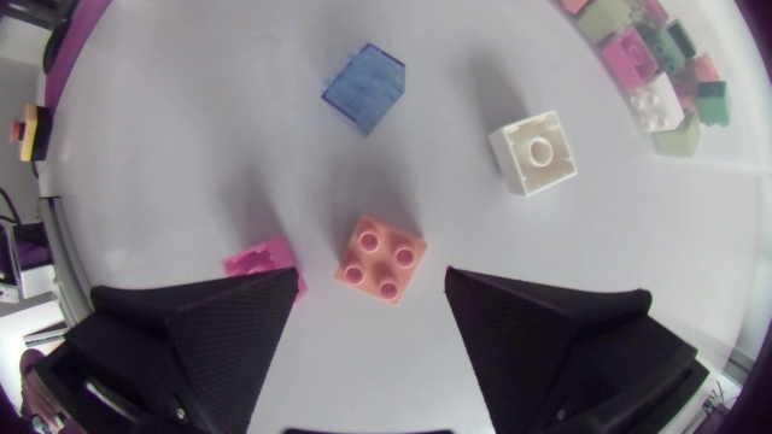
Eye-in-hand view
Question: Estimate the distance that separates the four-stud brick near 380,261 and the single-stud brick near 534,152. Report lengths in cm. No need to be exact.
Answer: About 8 cm

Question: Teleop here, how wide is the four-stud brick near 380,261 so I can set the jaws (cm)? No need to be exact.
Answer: About 3 cm

